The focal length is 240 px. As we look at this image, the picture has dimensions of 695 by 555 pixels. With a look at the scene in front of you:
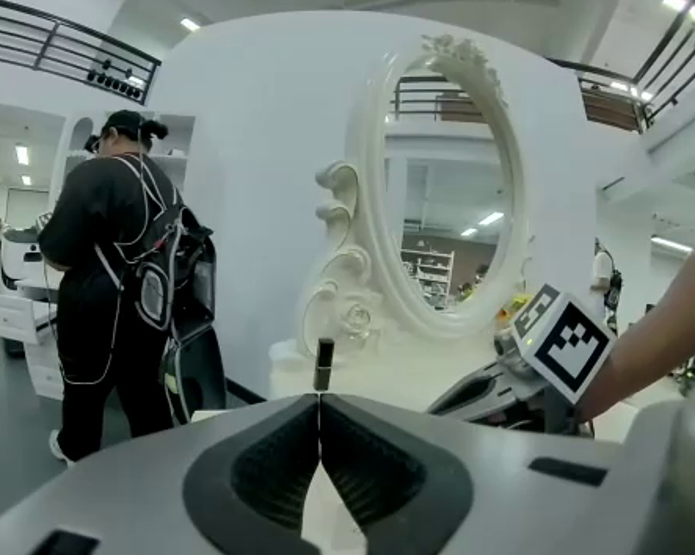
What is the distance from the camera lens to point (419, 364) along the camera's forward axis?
0.445 meters

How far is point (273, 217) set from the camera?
1284 mm

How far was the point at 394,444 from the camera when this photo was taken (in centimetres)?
6.1

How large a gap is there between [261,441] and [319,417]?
0.039m

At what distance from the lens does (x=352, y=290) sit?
37.4 cm

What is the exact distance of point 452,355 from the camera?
0.492 metres

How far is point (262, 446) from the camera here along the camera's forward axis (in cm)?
6.1

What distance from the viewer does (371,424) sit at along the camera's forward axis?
7.4 centimetres

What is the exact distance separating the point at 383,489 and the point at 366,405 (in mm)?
34

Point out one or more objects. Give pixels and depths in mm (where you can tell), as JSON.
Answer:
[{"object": "dark tube", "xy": [323, 366], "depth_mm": 306}, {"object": "ornate oval mirror", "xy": [451, 190]}, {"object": "white vanity", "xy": [414, 383], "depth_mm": 368}]

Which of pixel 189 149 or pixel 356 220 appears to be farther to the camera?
pixel 189 149

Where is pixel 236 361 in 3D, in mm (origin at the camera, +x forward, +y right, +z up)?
(1397, -725, -558)

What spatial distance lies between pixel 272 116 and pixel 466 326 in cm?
155.1

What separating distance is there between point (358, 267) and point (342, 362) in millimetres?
159

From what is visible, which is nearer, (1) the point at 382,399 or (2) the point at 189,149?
(1) the point at 382,399

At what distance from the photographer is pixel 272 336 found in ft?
4.300

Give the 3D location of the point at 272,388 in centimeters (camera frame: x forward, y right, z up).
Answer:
(30.3, -10.4, -15.7)

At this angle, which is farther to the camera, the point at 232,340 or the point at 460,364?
the point at 232,340
